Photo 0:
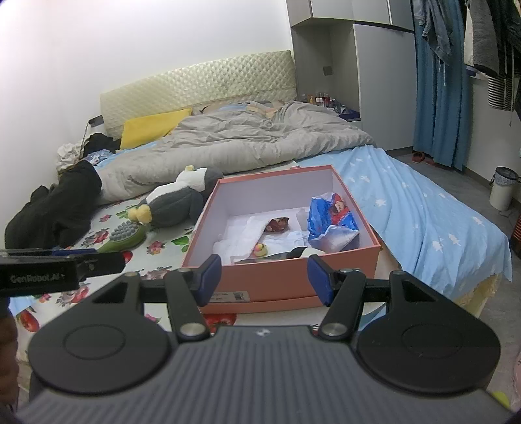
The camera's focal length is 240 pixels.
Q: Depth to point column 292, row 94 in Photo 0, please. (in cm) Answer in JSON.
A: {"estimate_cm": 202.8}
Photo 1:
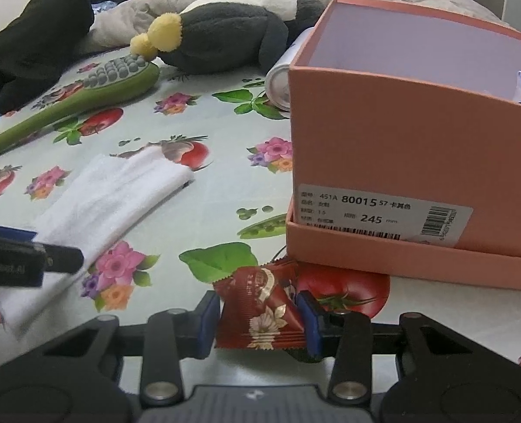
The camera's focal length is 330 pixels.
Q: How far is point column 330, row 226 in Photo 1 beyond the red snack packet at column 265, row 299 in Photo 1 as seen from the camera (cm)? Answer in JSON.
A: {"estimate_cm": 2.8}
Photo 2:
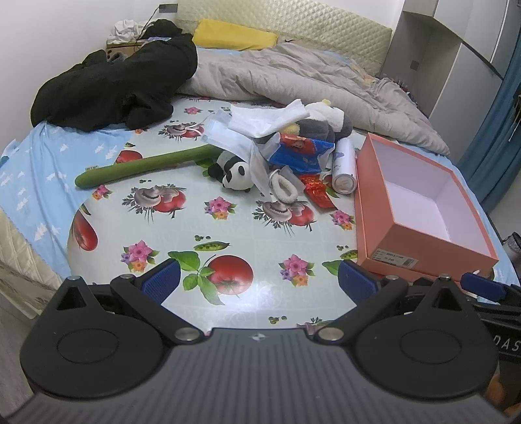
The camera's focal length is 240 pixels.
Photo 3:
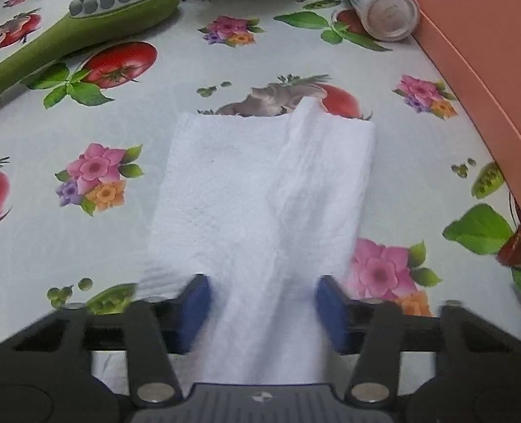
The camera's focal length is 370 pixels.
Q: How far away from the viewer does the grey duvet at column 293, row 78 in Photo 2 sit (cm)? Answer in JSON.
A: {"estimate_cm": 79.1}
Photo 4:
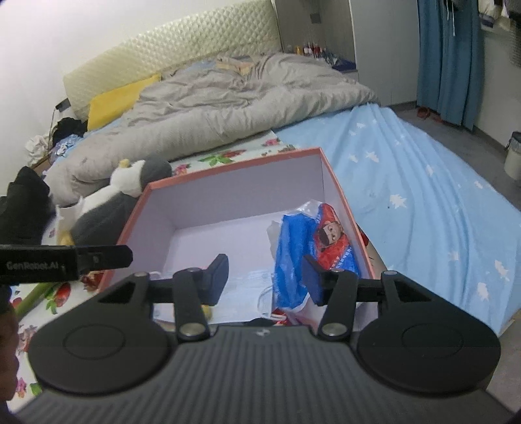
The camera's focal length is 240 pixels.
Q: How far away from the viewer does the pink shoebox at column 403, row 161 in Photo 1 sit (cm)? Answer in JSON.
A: {"estimate_cm": 13.1}
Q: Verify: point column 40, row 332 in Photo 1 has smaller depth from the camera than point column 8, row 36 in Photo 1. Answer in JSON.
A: {"estimate": true}
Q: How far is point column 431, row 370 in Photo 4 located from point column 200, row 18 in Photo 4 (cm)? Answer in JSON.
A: {"estimate_cm": 199.6}
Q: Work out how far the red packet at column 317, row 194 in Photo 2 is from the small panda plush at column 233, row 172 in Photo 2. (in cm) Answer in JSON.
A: {"estimate_cm": 19.2}
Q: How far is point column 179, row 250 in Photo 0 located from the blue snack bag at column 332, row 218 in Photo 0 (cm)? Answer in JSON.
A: {"estimate_cm": 38.0}
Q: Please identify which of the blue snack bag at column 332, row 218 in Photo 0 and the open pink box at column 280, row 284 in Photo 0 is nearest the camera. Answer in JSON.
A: {"estimate": "open pink box"}
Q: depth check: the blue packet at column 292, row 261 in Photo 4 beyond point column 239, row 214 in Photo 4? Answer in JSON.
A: {"estimate": false}
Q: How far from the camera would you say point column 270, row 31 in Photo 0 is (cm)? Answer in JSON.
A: {"estimate_cm": 181.4}
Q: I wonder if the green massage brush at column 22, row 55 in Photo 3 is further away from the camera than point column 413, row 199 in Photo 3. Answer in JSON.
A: {"estimate": true}
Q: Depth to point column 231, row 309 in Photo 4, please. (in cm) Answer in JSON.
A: {"estimate_cm": 28.3}
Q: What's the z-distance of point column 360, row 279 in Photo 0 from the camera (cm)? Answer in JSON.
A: {"estimate_cm": 9.4}
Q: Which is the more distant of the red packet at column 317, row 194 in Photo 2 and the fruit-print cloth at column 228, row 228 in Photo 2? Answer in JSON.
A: {"estimate": "red packet"}
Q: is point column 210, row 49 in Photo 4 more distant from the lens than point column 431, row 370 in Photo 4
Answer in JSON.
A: {"estimate": true}
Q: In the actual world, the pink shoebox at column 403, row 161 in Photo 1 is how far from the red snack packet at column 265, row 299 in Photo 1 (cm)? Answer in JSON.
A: {"estimate_cm": 8.8}
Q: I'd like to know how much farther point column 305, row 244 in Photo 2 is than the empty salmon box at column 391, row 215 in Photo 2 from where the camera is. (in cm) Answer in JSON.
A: {"estimate_cm": 8.5}
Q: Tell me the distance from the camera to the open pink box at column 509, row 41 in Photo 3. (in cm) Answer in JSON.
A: {"estimate_cm": 18.6}
